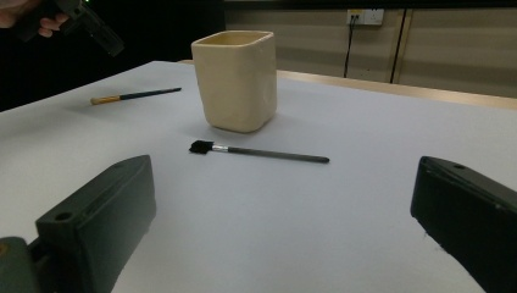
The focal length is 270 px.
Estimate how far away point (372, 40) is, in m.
1.37
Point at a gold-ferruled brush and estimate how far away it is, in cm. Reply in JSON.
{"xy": [134, 97], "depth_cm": 47.8}
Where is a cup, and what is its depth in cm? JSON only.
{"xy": [237, 79], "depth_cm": 29.5}
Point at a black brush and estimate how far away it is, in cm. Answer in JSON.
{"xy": [262, 151], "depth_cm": 29.9}
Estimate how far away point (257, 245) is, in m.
0.20
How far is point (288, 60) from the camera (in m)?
1.64
